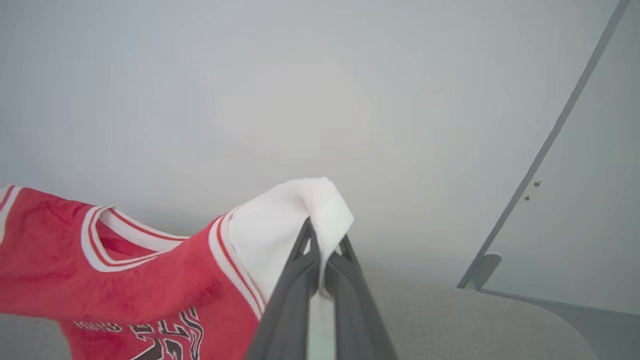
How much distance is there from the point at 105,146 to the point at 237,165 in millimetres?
312

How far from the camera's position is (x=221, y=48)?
38.0 centimetres

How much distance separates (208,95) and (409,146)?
1.172 ft

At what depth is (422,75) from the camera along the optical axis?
1.174ft

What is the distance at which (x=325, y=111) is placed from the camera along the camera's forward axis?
0.413 meters

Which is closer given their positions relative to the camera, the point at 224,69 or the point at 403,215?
the point at 224,69

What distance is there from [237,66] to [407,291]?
0.467m

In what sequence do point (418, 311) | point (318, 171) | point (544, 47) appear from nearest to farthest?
point (544, 47)
point (418, 311)
point (318, 171)

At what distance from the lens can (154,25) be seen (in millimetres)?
375

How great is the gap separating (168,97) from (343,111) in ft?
1.038

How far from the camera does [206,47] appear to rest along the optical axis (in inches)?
15.08

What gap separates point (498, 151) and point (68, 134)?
2.862ft

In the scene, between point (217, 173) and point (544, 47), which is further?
point (217, 173)

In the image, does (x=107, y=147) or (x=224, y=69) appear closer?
(x=224, y=69)

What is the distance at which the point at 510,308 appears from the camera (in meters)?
0.401

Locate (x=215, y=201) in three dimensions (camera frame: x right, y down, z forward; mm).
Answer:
(-245, 51, 587)

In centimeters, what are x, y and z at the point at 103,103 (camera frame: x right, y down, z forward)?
(-42.5, -15.0, 47.5)

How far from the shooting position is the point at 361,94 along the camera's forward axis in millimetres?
387

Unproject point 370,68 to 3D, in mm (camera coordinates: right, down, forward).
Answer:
(75, -163, 363)

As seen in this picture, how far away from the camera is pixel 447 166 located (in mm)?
434

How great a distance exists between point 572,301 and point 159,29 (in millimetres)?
1079

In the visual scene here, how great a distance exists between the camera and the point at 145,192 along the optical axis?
61.1 centimetres

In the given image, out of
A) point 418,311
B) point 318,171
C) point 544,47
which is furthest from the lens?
point 318,171
